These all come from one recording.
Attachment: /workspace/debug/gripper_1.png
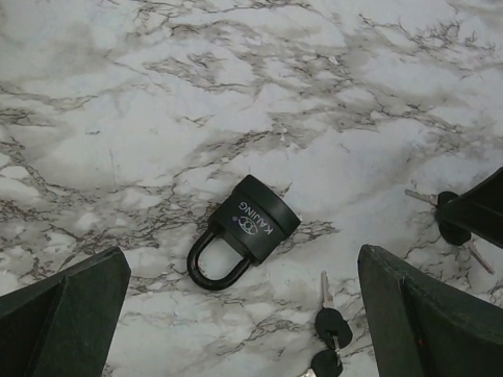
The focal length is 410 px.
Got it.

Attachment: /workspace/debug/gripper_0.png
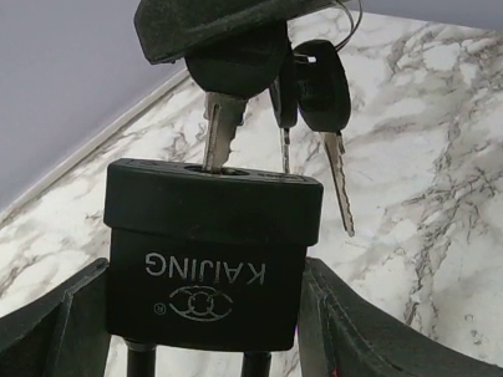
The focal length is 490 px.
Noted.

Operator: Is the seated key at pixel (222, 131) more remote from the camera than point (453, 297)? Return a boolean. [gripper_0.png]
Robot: false
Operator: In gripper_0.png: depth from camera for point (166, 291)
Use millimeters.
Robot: approximately 125 mm
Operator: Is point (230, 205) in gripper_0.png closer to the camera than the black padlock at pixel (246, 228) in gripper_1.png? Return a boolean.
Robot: true
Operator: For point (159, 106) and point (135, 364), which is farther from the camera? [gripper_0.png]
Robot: point (159, 106)
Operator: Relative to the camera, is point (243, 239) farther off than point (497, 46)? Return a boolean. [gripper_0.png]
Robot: false
